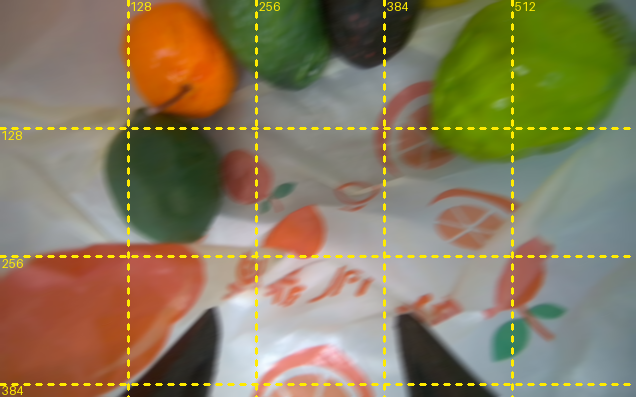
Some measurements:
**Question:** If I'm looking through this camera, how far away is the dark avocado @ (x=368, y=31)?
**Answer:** 4.5 in

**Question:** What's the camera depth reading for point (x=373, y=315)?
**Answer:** 7.3 in

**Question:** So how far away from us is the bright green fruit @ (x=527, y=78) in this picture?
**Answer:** 3.8 in

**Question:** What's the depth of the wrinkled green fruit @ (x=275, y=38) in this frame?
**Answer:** 4.5 in

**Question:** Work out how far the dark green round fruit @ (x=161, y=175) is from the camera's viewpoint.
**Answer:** 5.2 in

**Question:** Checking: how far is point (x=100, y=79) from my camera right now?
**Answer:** 7.3 in

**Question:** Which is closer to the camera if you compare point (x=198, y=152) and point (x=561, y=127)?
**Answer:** Point (x=561, y=127)

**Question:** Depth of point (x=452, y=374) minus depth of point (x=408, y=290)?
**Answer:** -4.5 in

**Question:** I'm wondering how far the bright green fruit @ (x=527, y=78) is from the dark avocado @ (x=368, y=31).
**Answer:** 2.9 in

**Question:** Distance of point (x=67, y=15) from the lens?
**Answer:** 7.1 in

